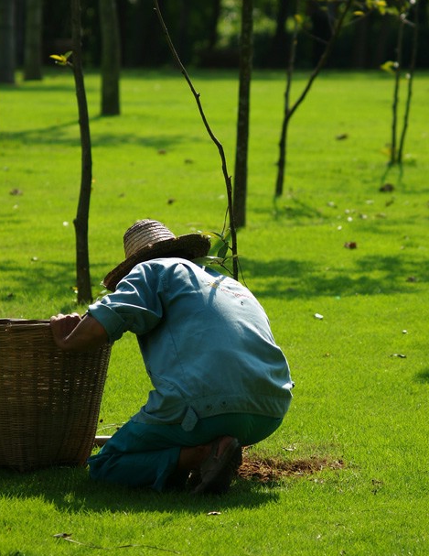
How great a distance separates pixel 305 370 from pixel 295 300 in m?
3.84

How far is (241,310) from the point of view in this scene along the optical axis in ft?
33.8

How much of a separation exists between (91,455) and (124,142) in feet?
90.1

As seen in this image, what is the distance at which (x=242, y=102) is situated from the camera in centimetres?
2329

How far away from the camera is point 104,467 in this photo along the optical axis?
1039 centimetres

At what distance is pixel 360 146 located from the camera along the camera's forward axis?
39.1 metres

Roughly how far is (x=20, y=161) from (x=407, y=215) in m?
8.50

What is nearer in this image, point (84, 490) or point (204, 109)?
point (84, 490)

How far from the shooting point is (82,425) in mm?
11044

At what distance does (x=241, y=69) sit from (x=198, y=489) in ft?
44.8

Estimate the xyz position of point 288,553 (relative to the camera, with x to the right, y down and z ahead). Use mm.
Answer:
(281, 1045, 8555)

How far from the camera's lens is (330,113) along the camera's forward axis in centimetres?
4895

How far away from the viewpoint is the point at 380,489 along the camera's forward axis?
1023 centimetres

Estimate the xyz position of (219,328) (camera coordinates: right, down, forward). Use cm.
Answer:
(2, 22, 1005)

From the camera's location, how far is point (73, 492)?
10.1 metres

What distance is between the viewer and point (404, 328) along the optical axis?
16955 millimetres

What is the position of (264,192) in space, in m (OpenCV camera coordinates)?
(0.68, -1.15, 30.39)

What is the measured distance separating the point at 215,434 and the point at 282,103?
4239cm

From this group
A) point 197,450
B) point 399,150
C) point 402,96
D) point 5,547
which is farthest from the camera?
point 402,96

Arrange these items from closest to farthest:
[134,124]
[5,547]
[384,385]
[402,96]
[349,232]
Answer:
[5,547], [384,385], [349,232], [134,124], [402,96]

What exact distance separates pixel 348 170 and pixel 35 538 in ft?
84.5

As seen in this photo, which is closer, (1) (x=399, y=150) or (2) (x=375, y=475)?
(2) (x=375, y=475)
